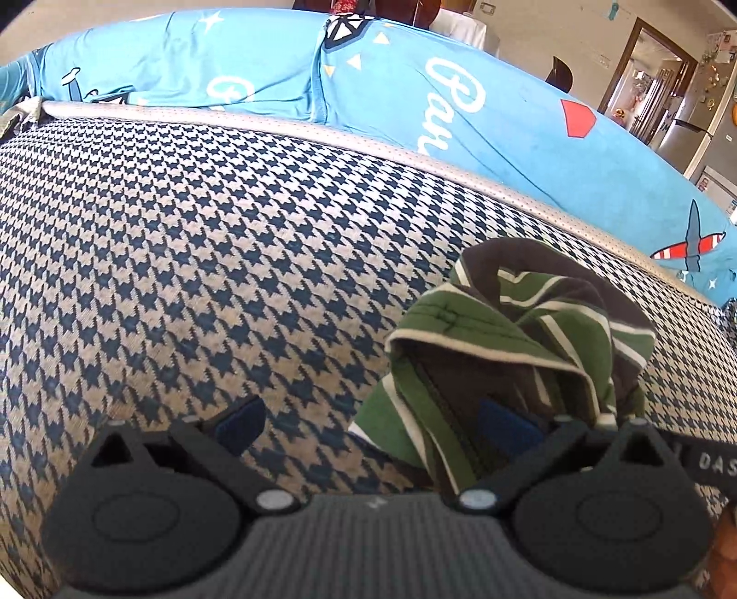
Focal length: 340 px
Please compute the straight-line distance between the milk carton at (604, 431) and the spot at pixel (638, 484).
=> no milk carton in this image
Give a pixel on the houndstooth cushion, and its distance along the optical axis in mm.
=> (184, 240), 231 millimetres
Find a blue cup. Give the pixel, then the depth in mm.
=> can't see any blue cup
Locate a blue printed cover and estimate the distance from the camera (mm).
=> (415, 92), 352 millimetres
